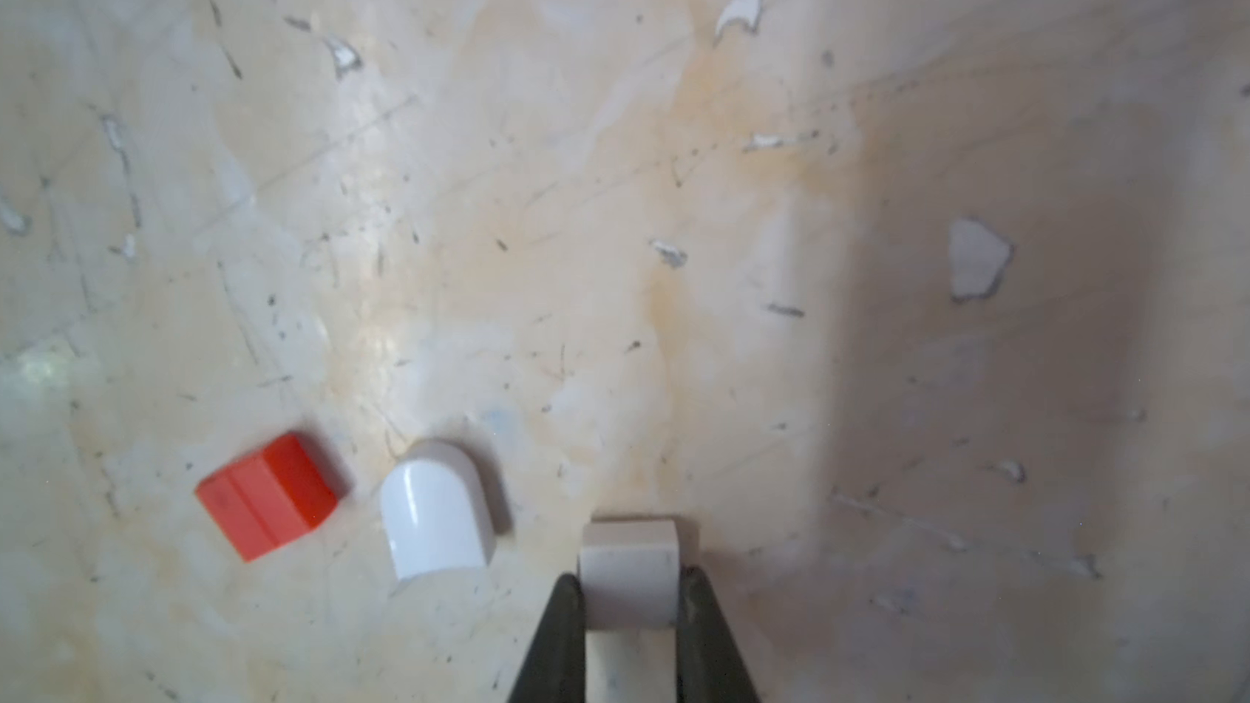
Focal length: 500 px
To pick up the white rounded cap at pixel (432, 494), how wide is it across (mm)? roughly 18 millimetres
How far apart are the white rounded cap at pixel (432, 494) and the red cap at pixel (269, 497) in real space, point to point (mm)? roughly 28 millimetres
